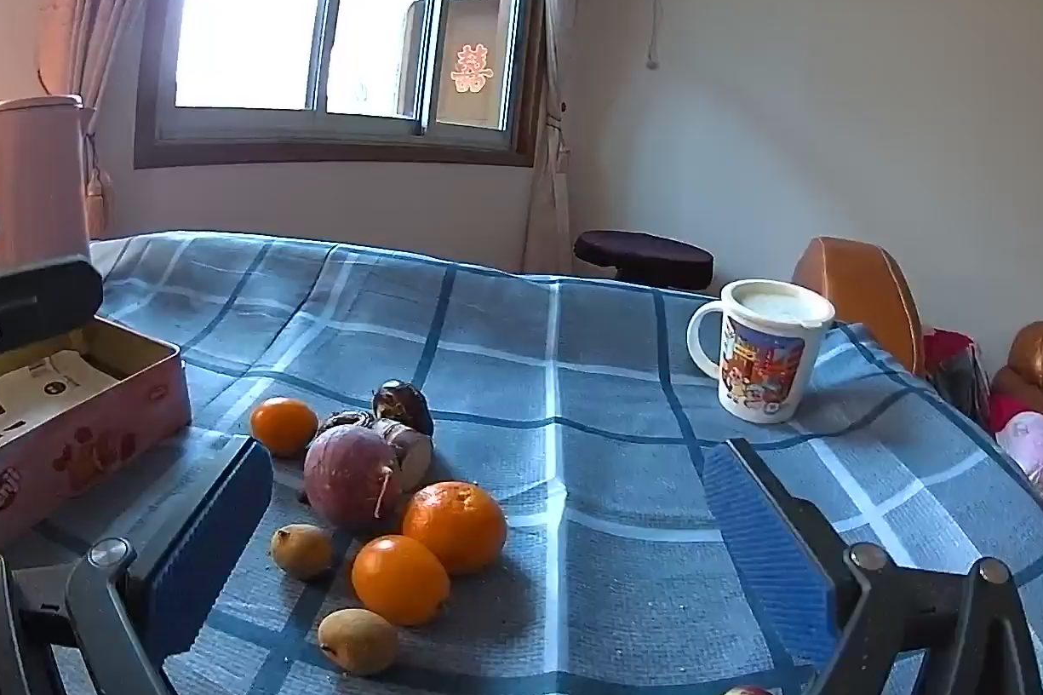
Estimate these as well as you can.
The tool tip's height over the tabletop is 11 centimetres.
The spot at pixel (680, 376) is 0 centimetres above the tabletop.
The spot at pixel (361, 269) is 4 centimetres above the tabletop.
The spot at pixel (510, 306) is 3 centimetres above the tabletop.
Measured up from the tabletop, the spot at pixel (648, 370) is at 0 centimetres.
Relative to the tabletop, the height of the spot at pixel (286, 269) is 3 centimetres.
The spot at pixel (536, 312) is 3 centimetres above the tabletop.
